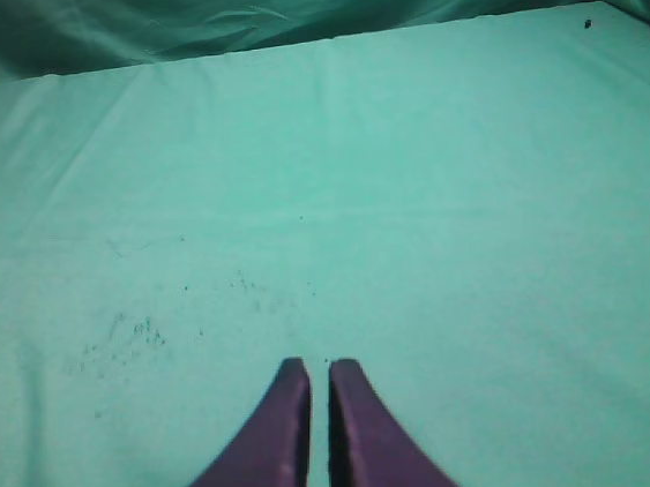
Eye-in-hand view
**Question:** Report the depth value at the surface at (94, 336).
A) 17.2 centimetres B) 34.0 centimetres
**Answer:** B

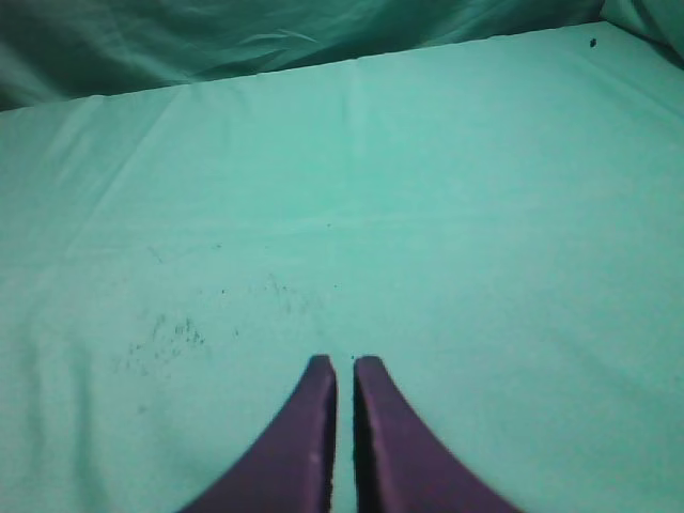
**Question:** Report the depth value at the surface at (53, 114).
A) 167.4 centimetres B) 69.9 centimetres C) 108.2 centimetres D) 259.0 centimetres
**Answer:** B

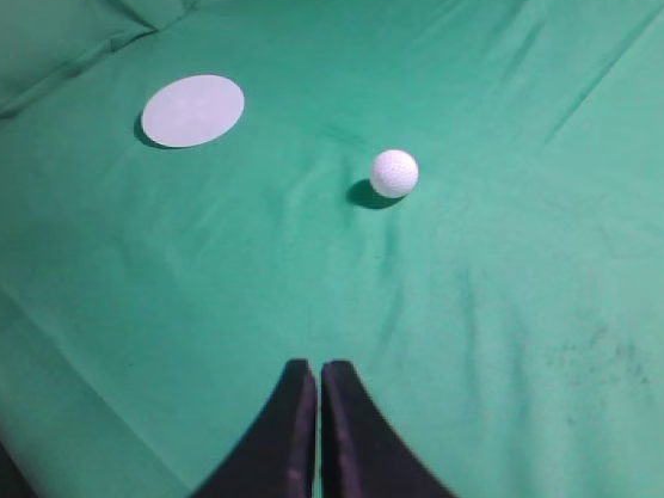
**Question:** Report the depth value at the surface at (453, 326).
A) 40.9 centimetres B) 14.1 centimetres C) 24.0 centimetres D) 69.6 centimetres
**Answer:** A

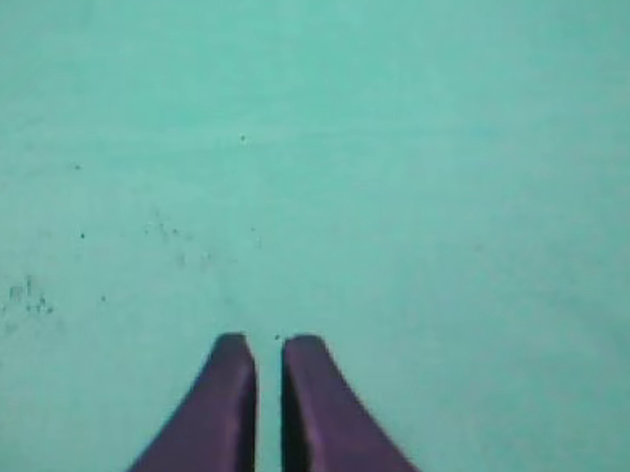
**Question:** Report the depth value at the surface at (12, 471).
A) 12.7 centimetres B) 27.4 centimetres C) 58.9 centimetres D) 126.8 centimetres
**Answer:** B

